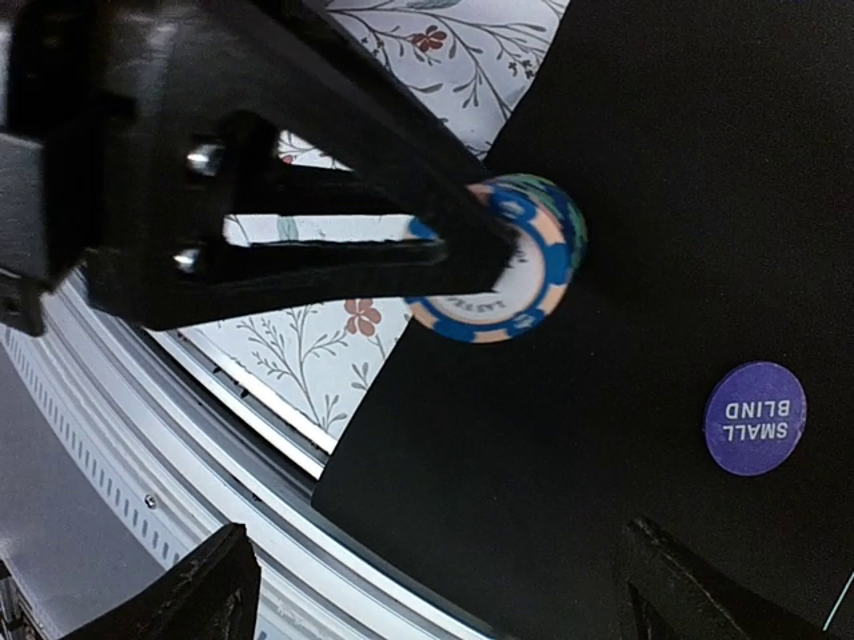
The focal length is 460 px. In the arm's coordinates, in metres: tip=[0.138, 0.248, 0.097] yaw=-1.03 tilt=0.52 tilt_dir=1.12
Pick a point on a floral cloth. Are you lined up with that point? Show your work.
Floral cloth: pixel (470, 56)
Spot straight below the gripper: (498, 447)
Gap right in the image ≈ -0.006 m
Gap up in the image ≈ 0.166 m
Image right, in the arm's axes = (cos(yaw), sin(yaw)) = (cos(-1.03), sin(-1.03)) = (0.515, -0.857)
Image up, in the arm's axes = (-sin(yaw), cos(yaw)) = (0.857, 0.515)
Move = gap right × image right + gap up × image up = -0.006 × (0.515, -0.857) + 0.166 × (0.857, 0.515) = (0.139, 0.091) m
New position = tip + move = (0.138, 0.248) + (0.139, 0.091) = (0.277, 0.339) m
Distance to move = √(0.139² + 0.091²) = 0.166 m
Lined up (within 0.02 m)? 0.166 ≥ 0.02, so no
